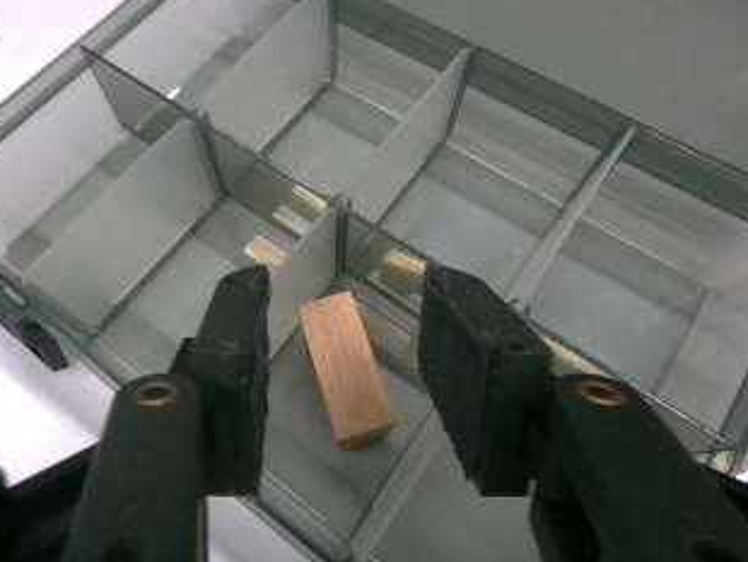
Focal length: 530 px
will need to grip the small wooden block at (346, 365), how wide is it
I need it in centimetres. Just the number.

1.3

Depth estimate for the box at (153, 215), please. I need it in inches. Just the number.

5.9

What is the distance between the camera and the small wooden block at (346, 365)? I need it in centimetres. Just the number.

12.8

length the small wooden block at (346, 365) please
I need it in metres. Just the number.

0.036

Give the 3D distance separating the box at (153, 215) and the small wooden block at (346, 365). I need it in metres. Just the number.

0.070

